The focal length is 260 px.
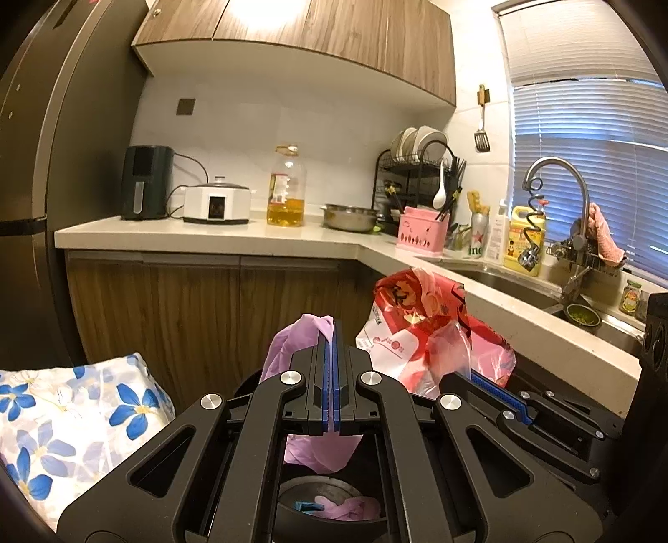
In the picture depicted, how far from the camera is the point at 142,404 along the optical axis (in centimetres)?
23.0

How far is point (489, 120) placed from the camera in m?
0.83

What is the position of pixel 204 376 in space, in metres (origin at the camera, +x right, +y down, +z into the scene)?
(-0.414, 0.362, 0.703)

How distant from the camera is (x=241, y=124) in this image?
3.367 ft

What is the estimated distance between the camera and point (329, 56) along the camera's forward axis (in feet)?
2.50

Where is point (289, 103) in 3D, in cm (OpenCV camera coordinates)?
(-20.6, -80.8, 107.1)

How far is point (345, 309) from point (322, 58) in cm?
99.2

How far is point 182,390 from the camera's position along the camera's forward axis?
0.68 m

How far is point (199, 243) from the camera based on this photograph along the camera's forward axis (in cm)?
60.1

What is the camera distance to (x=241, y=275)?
0.68 metres

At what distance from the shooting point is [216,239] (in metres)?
0.61

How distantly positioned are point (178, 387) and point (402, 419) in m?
0.90

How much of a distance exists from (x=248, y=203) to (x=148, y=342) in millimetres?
620

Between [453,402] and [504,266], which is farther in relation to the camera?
[504,266]

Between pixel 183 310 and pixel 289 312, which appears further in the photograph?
pixel 289 312

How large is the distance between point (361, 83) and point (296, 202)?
68.0 cm
